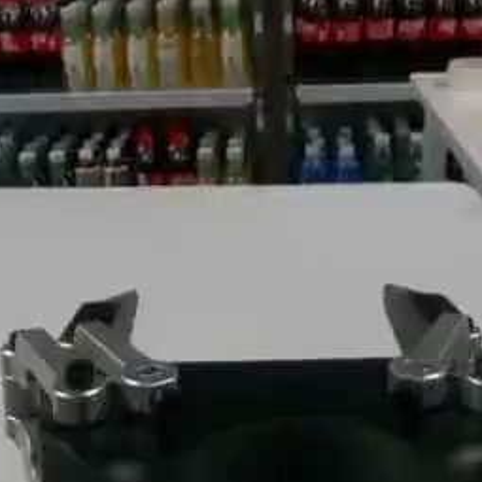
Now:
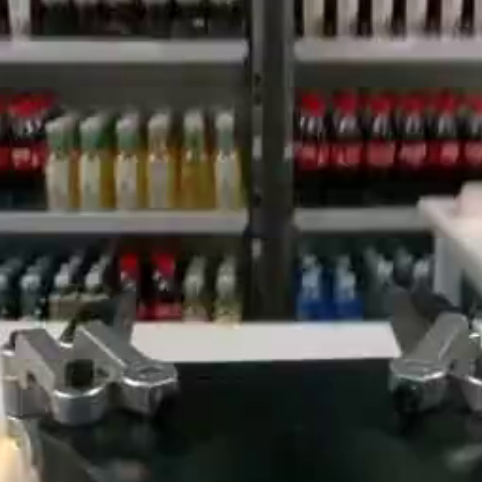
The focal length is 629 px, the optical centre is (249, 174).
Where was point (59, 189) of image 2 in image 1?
[76, 71]
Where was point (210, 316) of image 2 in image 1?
[220, 181]
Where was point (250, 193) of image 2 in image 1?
[255, 70]
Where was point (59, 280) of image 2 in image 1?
[83, 154]
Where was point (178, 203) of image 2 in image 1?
[188, 81]
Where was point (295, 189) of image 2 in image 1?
[297, 66]
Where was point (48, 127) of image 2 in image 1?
[62, 11]
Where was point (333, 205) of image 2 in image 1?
[334, 79]
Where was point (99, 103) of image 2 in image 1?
out of view
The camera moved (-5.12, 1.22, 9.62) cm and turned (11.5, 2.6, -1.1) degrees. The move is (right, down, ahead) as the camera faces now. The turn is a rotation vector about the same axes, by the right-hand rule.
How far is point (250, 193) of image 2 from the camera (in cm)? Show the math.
Same point in image 1: (255, 70)
Lens distortion: small
With the camera's turn undone = (255, 70) rotated by (-11.5, -2.6, 1.1) degrees = (227, 197)
Disparity in x = 227 − 250 = -23 px
Pixels from centre = 227 − 249 = -22 px
Depth = (focal length × move right − pixels from centre × move ahead) / disparity = (629 × (-5.12) − (-22) × 9.62) / (-23) = (-3220.48 − (-211.64)) / (-23) = -3008.84 / (-23) = 130.8 cm
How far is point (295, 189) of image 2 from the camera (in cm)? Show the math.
Same point in image 1: (297, 66)
Lens distortion: small
With the camera's turn undone = (297, 66) rotated by (-11.5, -2.6, 1.1) degrees = (269, 194)
Disparity in x = 269 − 295 = -26 px
Pixels from centre = 269 − 249 = 20 px
Depth = (focal length × move right − pixels from centre × move ahead) / disparity = (629 × (-5.12) − 20 × 9.62) / (-26) = (-3220.48 − 192.4) / (-26) = -3412.88 / (-26) = 131.3 cm
